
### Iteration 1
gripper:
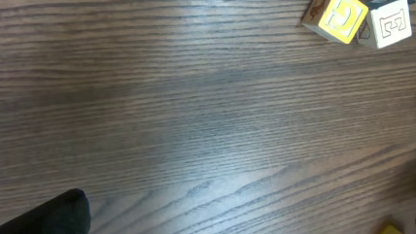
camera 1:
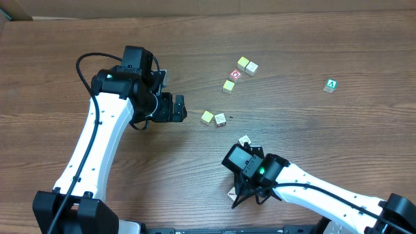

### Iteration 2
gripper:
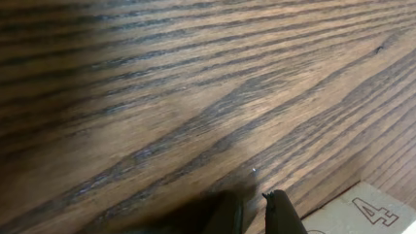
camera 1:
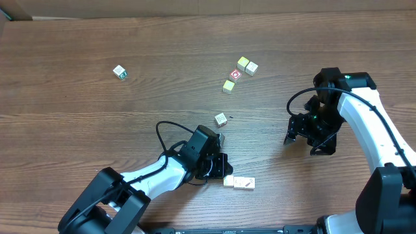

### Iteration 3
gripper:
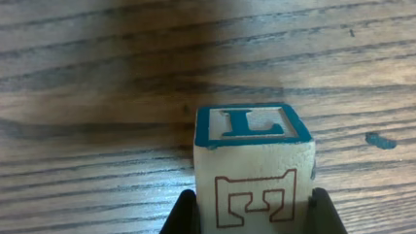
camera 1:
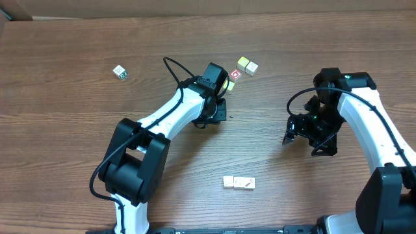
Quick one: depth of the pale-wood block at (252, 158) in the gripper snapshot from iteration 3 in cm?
7 cm.
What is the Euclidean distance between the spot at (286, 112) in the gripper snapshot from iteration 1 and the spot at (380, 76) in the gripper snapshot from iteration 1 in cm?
9 cm.
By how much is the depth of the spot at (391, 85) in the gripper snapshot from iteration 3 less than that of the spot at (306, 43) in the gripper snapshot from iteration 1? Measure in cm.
14 cm.
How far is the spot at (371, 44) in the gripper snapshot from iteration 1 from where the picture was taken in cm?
23 cm.
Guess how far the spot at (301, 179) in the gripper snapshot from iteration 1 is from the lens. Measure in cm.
28 cm.
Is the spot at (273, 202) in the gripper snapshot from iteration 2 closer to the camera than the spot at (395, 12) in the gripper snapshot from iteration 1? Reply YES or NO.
YES.
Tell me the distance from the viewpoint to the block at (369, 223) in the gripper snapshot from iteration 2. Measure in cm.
12 cm.
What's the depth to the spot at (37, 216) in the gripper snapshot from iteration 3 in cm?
11 cm.
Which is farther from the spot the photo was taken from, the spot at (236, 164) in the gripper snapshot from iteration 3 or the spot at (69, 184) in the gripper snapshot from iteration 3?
The spot at (69, 184) in the gripper snapshot from iteration 3.
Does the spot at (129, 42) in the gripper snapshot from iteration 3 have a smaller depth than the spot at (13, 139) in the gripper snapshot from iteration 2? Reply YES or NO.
NO.
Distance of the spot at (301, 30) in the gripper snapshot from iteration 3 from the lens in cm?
10 cm.
